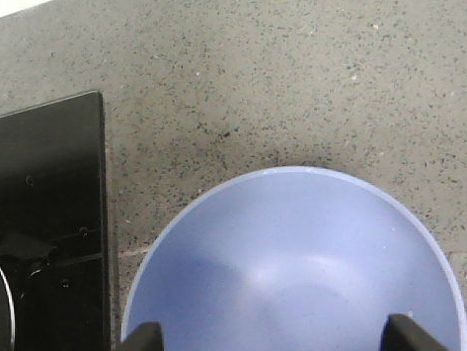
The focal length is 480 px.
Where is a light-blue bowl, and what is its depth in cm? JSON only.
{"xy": [272, 284], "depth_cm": 28.2}
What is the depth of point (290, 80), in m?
0.336
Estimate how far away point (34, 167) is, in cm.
35.2
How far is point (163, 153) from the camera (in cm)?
34.1
